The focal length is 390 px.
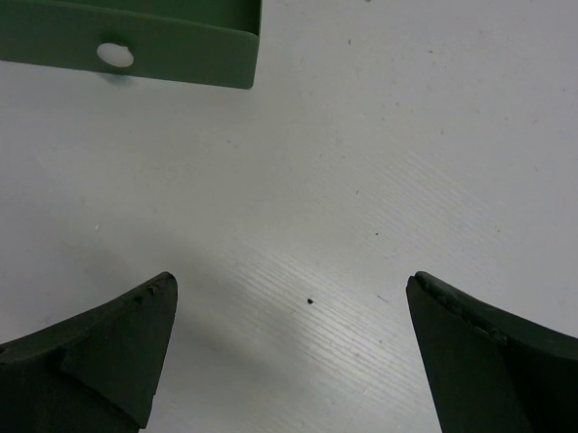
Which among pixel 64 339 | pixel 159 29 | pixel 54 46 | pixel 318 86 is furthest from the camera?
pixel 318 86

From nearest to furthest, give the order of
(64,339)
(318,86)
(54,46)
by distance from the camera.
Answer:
(64,339) → (54,46) → (318,86)

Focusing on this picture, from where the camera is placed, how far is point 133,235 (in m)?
0.26

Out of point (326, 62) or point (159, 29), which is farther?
point (326, 62)

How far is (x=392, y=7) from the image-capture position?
1.086 feet

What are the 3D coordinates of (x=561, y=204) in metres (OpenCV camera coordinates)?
(0.229, -0.010, 0.315)

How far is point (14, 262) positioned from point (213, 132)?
0.510 feet

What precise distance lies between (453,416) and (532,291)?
0.779ft

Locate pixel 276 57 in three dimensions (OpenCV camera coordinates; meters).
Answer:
(-0.010, -0.126, 0.304)

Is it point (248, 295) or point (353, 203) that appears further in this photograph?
point (353, 203)

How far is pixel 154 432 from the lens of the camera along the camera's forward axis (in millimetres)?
236

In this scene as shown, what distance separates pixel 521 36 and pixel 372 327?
29.9cm

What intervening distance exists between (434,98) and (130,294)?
28.9 cm

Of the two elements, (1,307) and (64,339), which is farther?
(1,307)

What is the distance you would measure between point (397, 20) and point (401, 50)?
2.9 centimetres

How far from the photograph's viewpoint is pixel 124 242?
10.14 inches

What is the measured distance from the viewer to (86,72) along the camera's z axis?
0.914ft

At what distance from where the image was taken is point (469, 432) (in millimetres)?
96

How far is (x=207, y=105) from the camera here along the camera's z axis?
0.29 meters

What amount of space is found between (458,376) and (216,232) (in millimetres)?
194

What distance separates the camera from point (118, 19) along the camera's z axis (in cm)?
22.3

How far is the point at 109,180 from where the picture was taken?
265 mm

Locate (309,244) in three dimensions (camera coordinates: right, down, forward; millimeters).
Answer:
(15, 20, 276)
